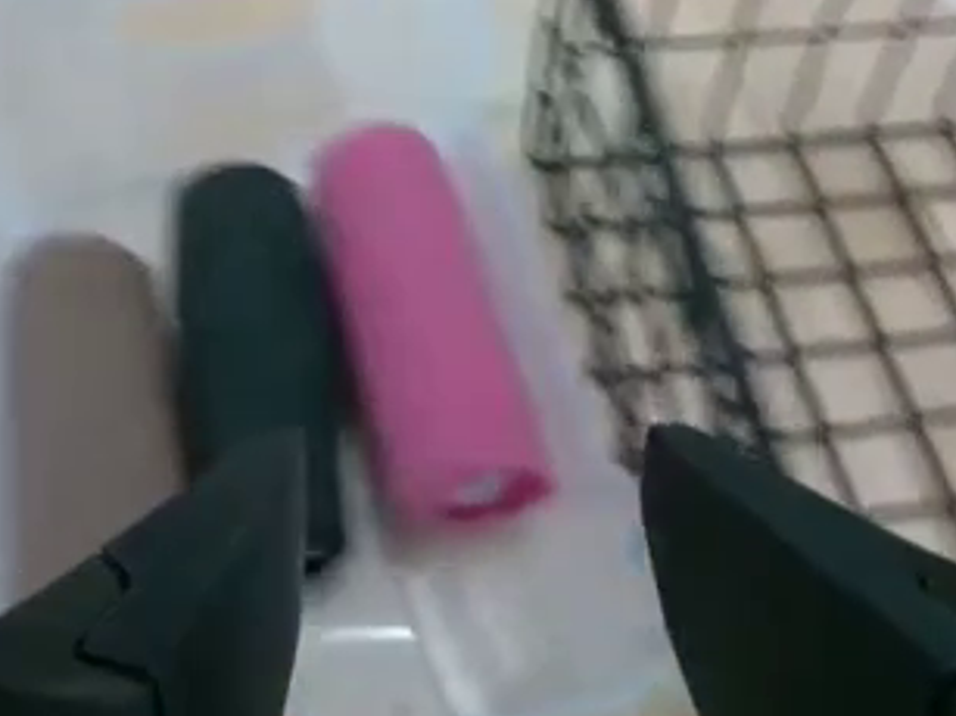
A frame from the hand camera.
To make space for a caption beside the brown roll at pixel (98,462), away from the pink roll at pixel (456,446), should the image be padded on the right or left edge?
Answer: left
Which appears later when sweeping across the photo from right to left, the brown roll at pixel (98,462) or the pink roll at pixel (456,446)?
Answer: the brown roll
